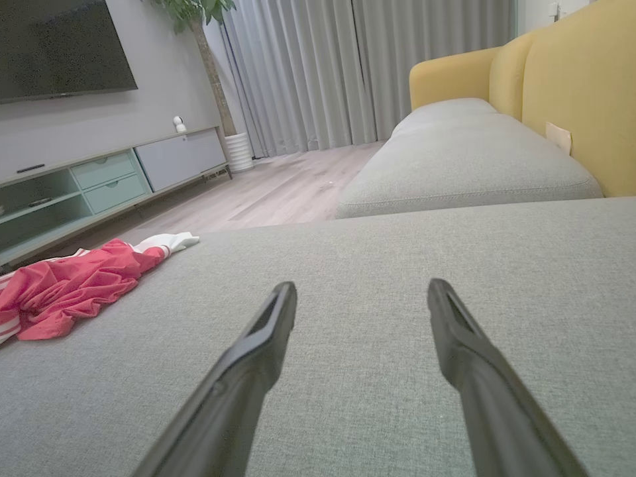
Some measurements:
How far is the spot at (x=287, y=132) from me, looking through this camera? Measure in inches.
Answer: Approx. 165.9 inches.
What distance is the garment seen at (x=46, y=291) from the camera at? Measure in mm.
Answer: Approx. 403 millimetres.
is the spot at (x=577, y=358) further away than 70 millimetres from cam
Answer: Yes.
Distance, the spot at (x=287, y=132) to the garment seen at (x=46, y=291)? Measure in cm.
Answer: Approx. 404.9 centimetres.
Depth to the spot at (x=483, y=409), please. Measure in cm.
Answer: Approx. 6.2 centimetres.
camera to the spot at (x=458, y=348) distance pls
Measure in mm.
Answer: Approx. 77 millimetres.
